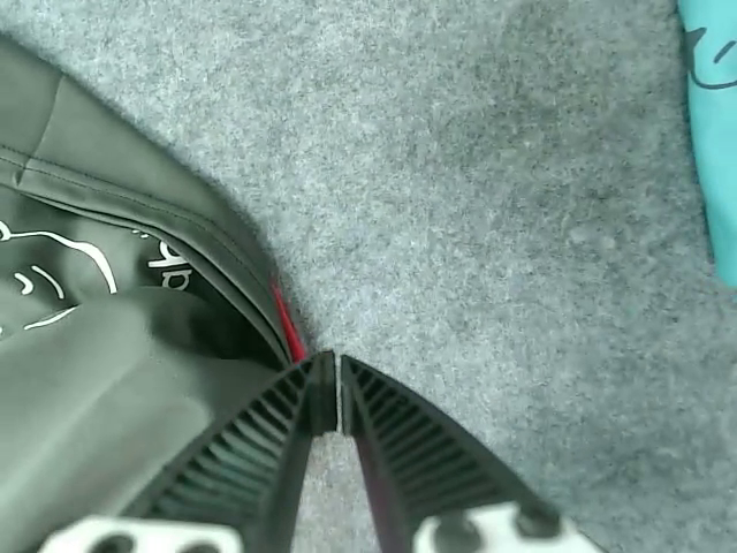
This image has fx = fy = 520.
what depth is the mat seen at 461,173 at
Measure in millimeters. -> 242 mm.
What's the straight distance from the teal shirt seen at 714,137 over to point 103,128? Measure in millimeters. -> 269 mm.
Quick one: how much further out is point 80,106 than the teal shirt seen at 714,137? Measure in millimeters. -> 45 mm.
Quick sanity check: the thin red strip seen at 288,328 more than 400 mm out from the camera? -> No.
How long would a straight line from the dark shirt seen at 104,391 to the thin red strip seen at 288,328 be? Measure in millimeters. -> 87 mm.
